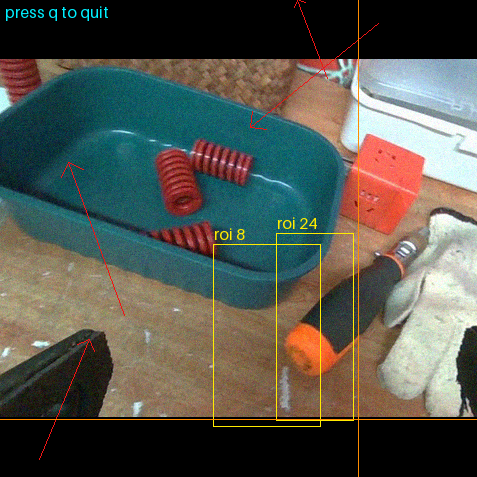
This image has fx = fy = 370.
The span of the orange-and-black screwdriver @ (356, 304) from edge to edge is 34 mm.
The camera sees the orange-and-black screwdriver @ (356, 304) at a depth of 253 mm.
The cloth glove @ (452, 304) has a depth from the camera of 271 mm.
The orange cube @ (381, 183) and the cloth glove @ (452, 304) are 109 mm apart.
